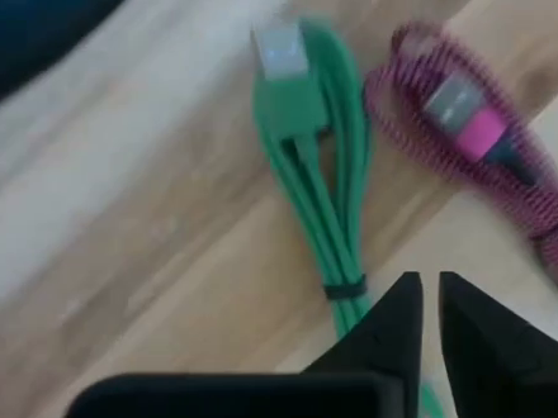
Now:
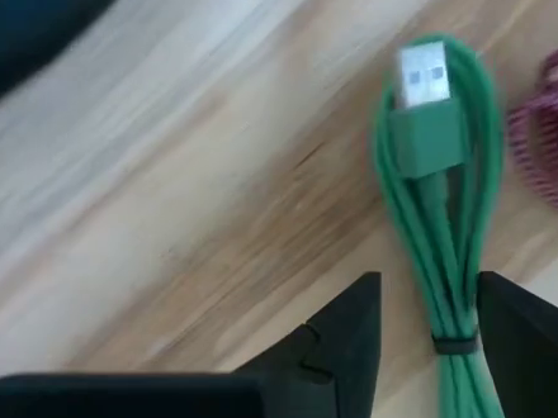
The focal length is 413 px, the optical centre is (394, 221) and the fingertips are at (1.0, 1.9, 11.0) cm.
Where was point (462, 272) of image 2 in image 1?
[343, 227]
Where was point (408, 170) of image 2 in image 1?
[279, 133]
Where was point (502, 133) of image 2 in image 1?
[364, 100]
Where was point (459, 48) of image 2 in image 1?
[316, 30]
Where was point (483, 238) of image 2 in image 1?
[357, 194]
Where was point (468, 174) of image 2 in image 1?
[339, 136]
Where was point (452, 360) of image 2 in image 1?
[341, 304]
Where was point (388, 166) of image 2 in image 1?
[267, 133]
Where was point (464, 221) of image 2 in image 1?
[340, 178]
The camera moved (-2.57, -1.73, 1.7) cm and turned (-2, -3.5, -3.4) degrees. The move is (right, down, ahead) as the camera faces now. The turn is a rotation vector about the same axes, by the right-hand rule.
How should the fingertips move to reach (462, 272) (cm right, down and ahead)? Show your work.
In image 1: (343, 227)
Lens distortion: small
With the camera's turn undone = (343, 227) rotated by (2, 3.5, 3.4) degrees = (369, 210)
Disparity in x = 369 − 462 = -93 px
Pixels from centre = 369 − 394 = -25 px
Depth = (focal length × move right − pixels from centre × move ahead) / disparity = (413 × (-2.57) − (-25) × 1.7) / (-93) = (-1061.41 − (-42.5)) / (-93) = -1018.91 / (-93) = 11.0 cm
Right of the camera = (x − centre x) × depth / focal length = (462 − 394) × 11.0 / 413 = 1.8 cm
Down from the camera = (y − centre y) × depth / focal length = (272 − 221) × 11.0 / 413 = 1.4 cm
From the fingertips = (right, down, depth) − fingertips = (1.8, 1.4, 11.0) − (1.0, 1.9, 11.0) = (0.8, -0.5, 0.0) cm
Between the fingers? yes
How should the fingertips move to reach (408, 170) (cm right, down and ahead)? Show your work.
In image 1: (279, 133)
Lens distortion: small
With the camera's turn undone = (279, 133) rotated by (2, 3.5, 3.4) degrees = (311, 113)
Disparity in x = 311 − 408 = -97 px
Pixels from centre = 311 − 394 = -83 px
Depth = (focal length × move right − pixels from centre × move ahead) / disparity = (413 × (-2.57) − (-83) × 1.7) / (-97) = (-1061.41 − (-141.1)) / (-97) = -920.31 / (-97) = 9.5 cm
Right of the camera = (x − centre x) × depth / focal length = (408 − 394) × 9.5 / 413 = 0.3 cm
Down from the camera = (y − centre y) × depth / focal length = (170 − 221) × 9.5 / 413 = -1.2 cm
From the fingertips = (right, down, depth) − fingertips = (0.3, -1.2, 9.5) − (1.0, 1.9, 11.0) = (-0.7, -3.1, -1.5) cm
Between the fingers? no
